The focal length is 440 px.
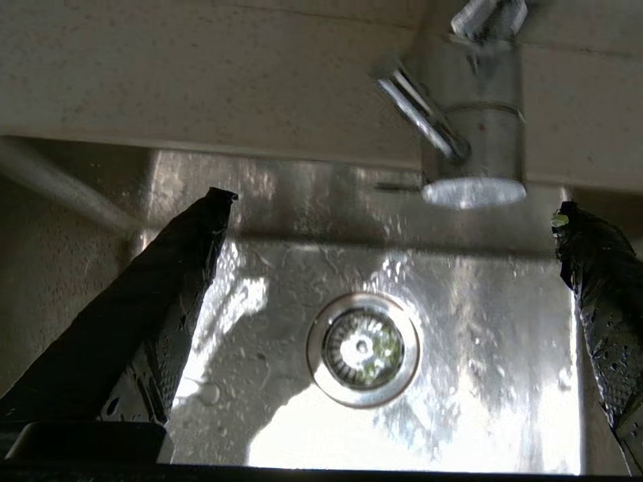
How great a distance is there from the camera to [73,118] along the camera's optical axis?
27.9cm

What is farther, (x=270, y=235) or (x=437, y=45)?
(x=270, y=235)

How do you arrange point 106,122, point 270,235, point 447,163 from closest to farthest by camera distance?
point 447,163 → point 106,122 → point 270,235

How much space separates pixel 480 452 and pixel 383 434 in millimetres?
105

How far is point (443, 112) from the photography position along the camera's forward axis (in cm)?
19.7

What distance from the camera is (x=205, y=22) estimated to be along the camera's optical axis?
0.289 m

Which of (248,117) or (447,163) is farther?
(248,117)

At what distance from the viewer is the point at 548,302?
1.566 feet

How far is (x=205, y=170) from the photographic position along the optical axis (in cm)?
31.2

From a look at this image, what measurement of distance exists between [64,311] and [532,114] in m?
0.374

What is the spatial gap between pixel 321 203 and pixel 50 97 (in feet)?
0.644

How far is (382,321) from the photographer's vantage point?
467 mm

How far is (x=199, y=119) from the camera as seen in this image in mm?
282

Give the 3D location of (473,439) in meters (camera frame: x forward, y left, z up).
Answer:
(0.450, -0.162, -0.210)

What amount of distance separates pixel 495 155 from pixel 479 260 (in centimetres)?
31.0

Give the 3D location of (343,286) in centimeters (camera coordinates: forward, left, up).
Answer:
(47.1, -2.5, -4.9)

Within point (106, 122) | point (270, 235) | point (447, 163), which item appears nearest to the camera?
point (447, 163)

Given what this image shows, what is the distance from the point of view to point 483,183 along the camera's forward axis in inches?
7.61

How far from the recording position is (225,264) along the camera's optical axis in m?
0.463

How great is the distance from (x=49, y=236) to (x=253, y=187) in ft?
0.489

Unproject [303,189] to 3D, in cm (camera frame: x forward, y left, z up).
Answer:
(33.2, 1.3, 3.9)

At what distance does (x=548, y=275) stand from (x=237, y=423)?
0.373 meters

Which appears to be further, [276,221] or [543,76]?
[276,221]
